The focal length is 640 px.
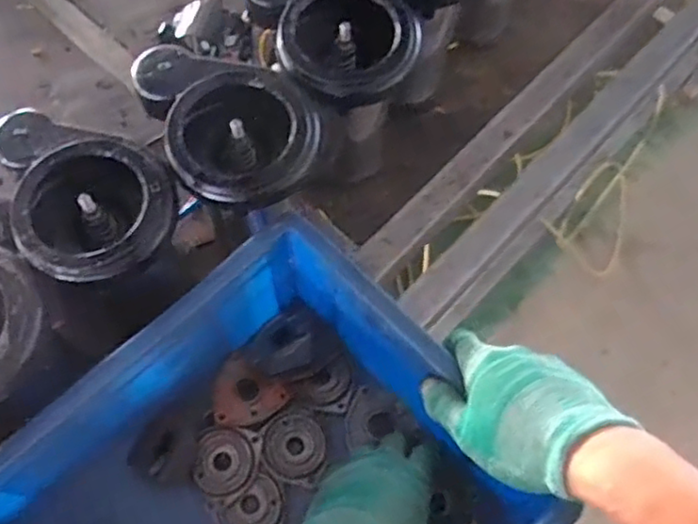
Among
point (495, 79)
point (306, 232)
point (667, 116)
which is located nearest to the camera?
point (306, 232)

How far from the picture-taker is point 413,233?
0.667 metres

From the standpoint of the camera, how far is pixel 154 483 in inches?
21.09

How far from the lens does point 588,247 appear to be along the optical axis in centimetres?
149.3

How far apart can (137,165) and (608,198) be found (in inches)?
48.52

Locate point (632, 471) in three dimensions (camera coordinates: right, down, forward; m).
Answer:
(0.157, 0.116, 0.363)

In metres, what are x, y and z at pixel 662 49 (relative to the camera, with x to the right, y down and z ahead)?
(0.357, -0.242, 0.750)

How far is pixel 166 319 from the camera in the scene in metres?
0.484

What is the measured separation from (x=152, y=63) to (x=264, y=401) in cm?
30.4

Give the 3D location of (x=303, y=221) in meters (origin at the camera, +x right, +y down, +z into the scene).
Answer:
(-0.036, -0.032, 0.501)

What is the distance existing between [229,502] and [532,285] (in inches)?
44.02

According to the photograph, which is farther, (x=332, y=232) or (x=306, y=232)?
(x=332, y=232)

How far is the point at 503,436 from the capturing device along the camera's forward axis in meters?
0.397

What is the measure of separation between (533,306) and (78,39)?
113.6 cm

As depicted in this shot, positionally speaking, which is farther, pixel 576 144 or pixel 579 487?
pixel 576 144

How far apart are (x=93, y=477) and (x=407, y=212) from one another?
1.281ft

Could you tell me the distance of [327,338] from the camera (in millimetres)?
599

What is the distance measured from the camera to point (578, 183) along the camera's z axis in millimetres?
1405

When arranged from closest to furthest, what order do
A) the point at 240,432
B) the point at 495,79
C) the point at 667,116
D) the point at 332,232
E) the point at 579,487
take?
the point at 579,487 → the point at 240,432 → the point at 332,232 → the point at 495,79 → the point at 667,116

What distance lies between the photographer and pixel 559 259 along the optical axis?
148.9cm

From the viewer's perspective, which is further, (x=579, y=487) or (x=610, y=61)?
(x=610, y=61)

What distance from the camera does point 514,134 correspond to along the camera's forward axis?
71.5 cm

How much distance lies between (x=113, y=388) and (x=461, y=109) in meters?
0.534
